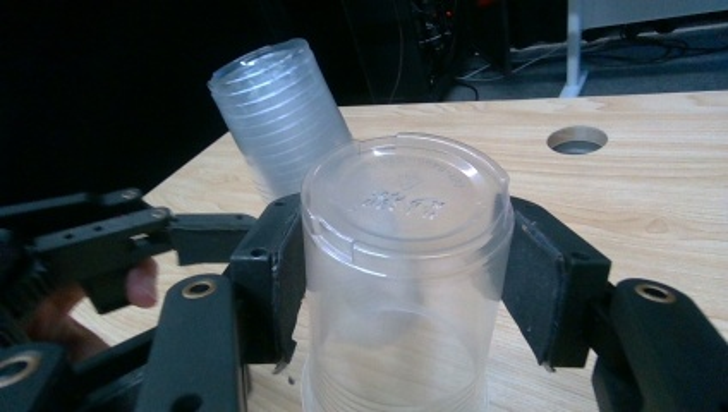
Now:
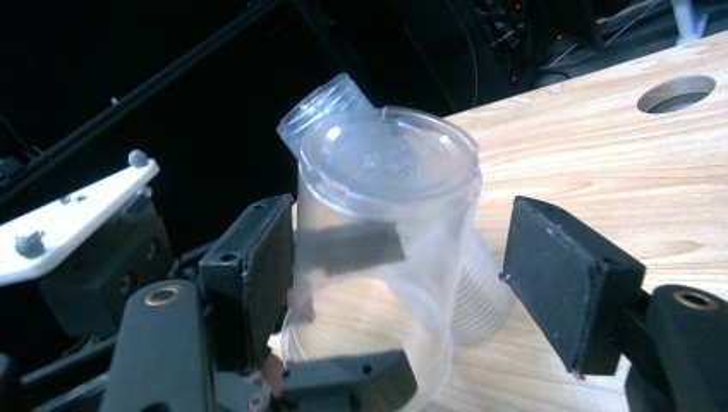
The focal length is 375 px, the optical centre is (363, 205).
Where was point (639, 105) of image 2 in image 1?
[548, 142]
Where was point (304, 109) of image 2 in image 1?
[248, 68]
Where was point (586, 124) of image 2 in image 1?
[502, 147]
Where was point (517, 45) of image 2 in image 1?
[441, 50]
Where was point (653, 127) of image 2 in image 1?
[556, 165]
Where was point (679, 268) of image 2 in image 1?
hidden
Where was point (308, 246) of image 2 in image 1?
moved
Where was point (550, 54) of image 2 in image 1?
[466, 67]
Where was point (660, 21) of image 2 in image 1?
[555, 65]
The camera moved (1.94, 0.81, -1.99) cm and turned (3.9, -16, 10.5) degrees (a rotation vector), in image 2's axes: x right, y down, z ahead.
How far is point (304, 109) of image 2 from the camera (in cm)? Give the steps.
Same point in image 1: (248, 68)
Lens distortion: small
With the camera's turn undone = (248, 68) rotated by (-3.9, 16, -10.5) degrees = (338, 115)
Parallax in x = 338 - 304 = 34 px
Pixels from centre = 338 - 363 = -25 px
Depth = (focal length * move right - pixels from centre * move ahead) / parallax = (375 * 1.94 - (-25) * (-1.99)) / 34 = (727.5 - 49.75) / 34 = 677.75 / 34 = 19.9 cm
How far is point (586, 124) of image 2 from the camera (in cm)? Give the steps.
Same point in image 1: (502, 147)
Lens distortion: small
With the camera's turn undone = (502, 147) rotated by (-3.9, 16, -10.5) degrees = (622, 128)
Parallax in x = 622 - 586 = 36 px
Pixels from centre = 622 - 363 = 259 px
Depth = (focal length * move right - pixels from centre * move ahead) / parallax = (375 * 1.94 - 259 * (-1.99)) / 36 = (727.5 - (-515.41)) / 36 = 1242.91 / 36 = 34.5 cm
